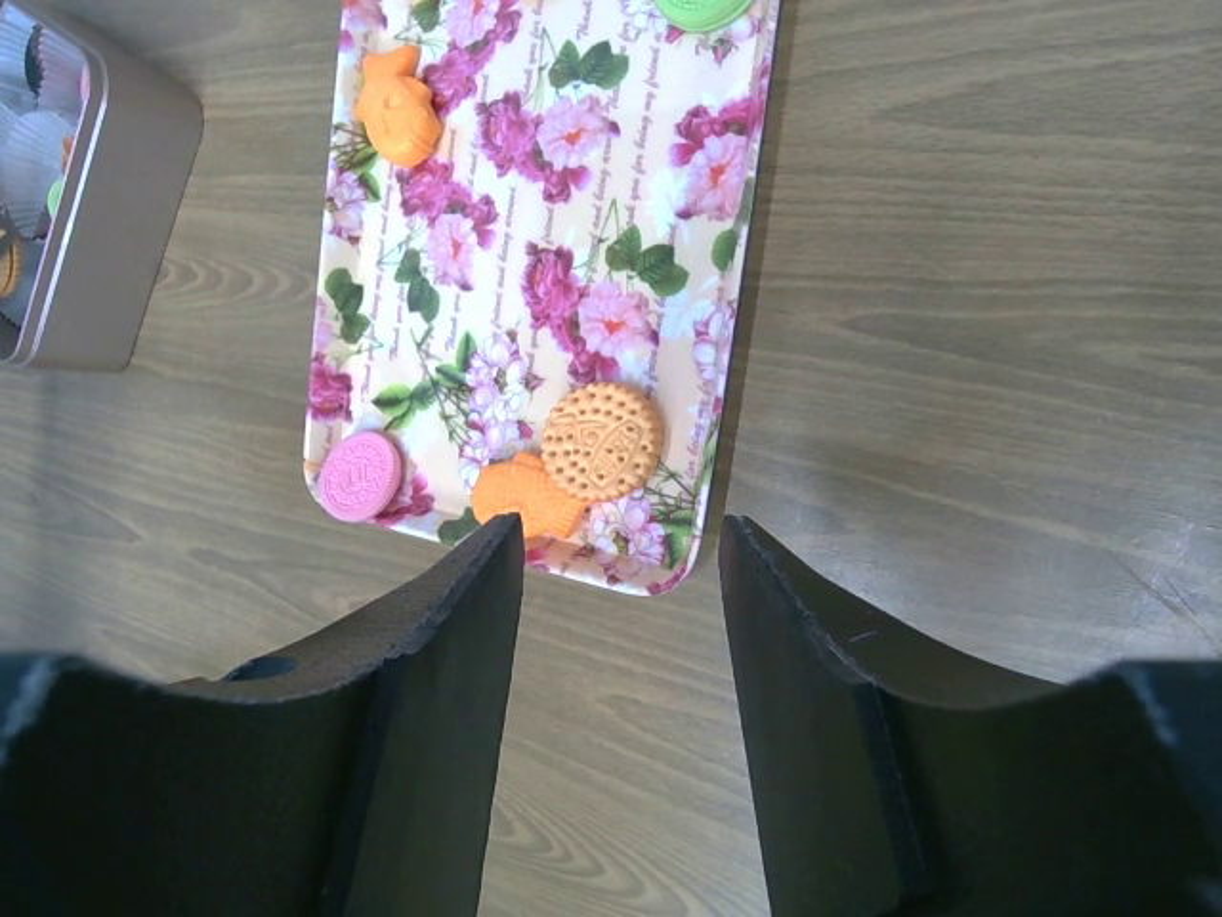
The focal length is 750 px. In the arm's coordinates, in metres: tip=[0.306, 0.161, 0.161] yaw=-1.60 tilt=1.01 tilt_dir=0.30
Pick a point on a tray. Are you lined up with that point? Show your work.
Tray: at (554, 256)
Where the gripper would land, going straight down: (797, 524)
Gap right in the image ≈ -0.096 m
Gap up in the image ≈ 0.111 m
Image right, in the arm's axes = (cos(yaw), sin(yaw)) = (cos(-1.60), sin(-1.60)) = (-0.029, -1.000)
Image up, in the arm's axes = (-sin(yaw), cos(yaw)) = (1.000, -0.029)
Move = gap right × image right + gap up × image up = -0.096 × (-0.029, -1.000) + 0.111 × (1.000, -0.029) = (0.114, 0.093) m
Target = tip + move = (0.306, 0.161) + (0.114, 0.093) = (0.420, 0.254) m
Length of the move = √(0.114² + 0.093²) = 0.147 m
Lined up (within 0.02 m)? 0.147 ≥ 0.02, so no
